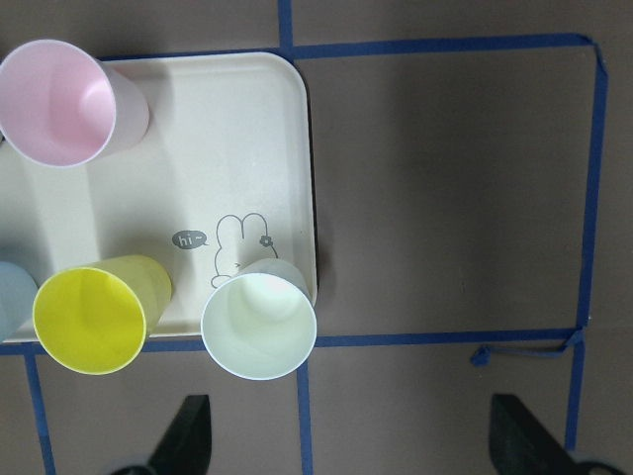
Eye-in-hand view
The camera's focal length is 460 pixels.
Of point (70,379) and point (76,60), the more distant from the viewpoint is point (70,379).
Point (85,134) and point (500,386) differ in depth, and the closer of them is point (85,134).
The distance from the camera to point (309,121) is 0.358 metres.
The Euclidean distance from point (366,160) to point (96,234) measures 0.229 metres.
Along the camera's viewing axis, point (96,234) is 0.377 metres out.
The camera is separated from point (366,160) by 0.364 metres.
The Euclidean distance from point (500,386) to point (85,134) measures 0.399 metres.
